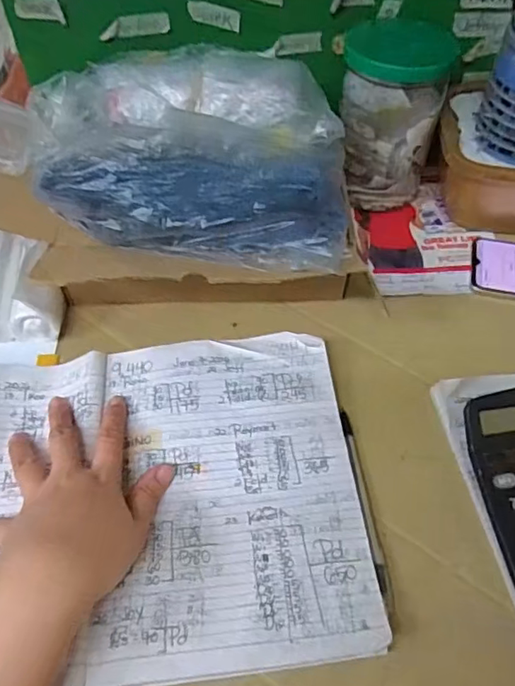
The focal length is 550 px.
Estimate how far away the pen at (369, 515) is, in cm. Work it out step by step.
Edge pixels: (341, 409), (392, 614)
Physical span across the view ≈ 15.4 cm
Span in pixels = √((392 − 341)² + (614 − 409)²) = 211 px
Distance = focal length × physical span / span in pixels = 550 × 15.4 / 211 = 40.1 cm
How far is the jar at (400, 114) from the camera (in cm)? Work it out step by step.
Edge pixels: (403, 19), (391, 209)
Physical span across the view ≈ 19.5 cm
Span in pixels = √((403 − 391)² + (209 − 19)²) = 190 px
Distance = focal length × physical span / span in pixels = 550 × 19.5 / 190 = 56.4 cm
